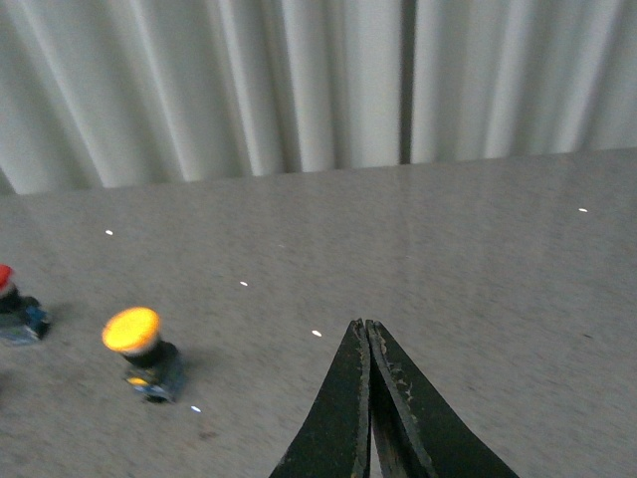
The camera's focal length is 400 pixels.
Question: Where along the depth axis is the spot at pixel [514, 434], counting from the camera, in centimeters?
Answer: 27.4 cm

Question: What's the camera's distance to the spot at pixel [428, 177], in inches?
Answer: 24.0 in

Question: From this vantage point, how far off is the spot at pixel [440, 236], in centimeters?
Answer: 48.5 cm

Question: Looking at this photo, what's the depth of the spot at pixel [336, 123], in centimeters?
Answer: 61.9 cm

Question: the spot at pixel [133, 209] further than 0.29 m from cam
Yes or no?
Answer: Yes

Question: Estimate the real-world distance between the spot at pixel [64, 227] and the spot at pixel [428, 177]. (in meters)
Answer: 0.569 m

